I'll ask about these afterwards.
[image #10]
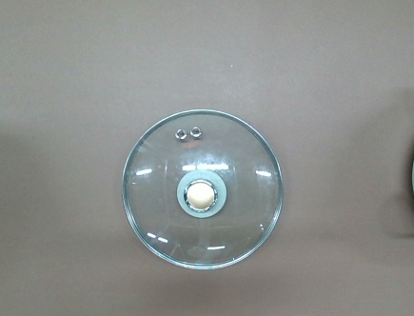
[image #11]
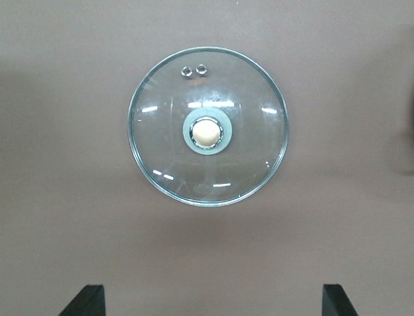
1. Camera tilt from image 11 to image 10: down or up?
up
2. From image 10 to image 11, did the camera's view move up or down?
down
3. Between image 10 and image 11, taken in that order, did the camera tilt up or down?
down
